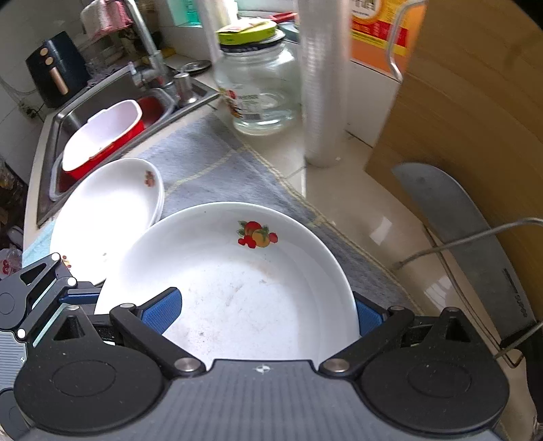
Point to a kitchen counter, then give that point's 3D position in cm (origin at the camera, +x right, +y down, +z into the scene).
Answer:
(356, 203), at (9.3, -1.9, 26.5)

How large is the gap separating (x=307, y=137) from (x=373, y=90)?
0.329 feet

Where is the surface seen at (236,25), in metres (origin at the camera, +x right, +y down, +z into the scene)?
(-0.040, -0.242, 0.241)

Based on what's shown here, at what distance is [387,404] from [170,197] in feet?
1.005

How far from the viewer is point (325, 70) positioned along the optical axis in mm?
197

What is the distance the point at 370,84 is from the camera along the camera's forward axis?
0.246 metres

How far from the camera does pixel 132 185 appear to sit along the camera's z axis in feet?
1.008

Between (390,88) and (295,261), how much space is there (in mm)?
220

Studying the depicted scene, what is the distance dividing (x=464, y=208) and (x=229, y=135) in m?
0.307

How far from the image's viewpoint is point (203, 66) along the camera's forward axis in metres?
0.503

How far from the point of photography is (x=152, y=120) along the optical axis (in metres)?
0.436

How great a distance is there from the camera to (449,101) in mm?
128

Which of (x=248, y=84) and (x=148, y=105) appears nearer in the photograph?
(x=248, y=84)

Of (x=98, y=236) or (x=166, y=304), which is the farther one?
(x=98, y=236)

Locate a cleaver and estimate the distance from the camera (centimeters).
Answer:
(457, 231), 15.2 centimeters

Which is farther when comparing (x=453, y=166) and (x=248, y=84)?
(x=248, y=84)

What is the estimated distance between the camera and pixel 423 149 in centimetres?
16.1

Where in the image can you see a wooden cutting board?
(475,118)

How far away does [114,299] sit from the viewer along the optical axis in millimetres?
138

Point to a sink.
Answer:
(101, 101)

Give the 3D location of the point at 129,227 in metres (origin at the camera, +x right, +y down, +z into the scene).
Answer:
(-0.176, 0.008, 0.279)
